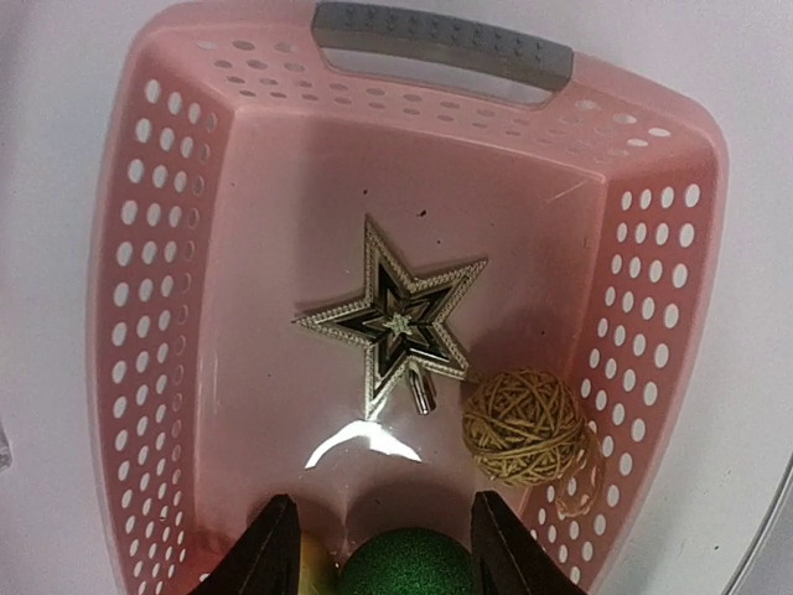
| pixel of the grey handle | (440, 44) |
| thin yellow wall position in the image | Can't see any thin yellow wall. |
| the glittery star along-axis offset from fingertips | 11.2cm. |
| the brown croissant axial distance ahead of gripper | Not in frame. |
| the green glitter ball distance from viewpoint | 17.1cm. |
